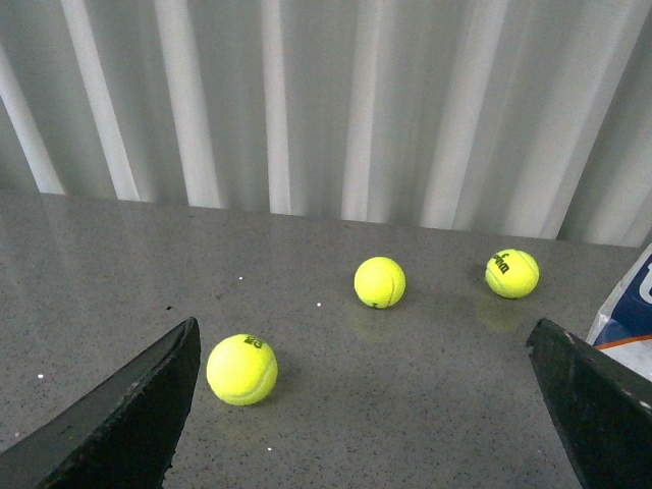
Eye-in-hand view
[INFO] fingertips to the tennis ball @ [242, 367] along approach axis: 19.0 cm
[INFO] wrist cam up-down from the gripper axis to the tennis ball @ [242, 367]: 20.8 cm down
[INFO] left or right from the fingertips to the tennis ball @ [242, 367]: left
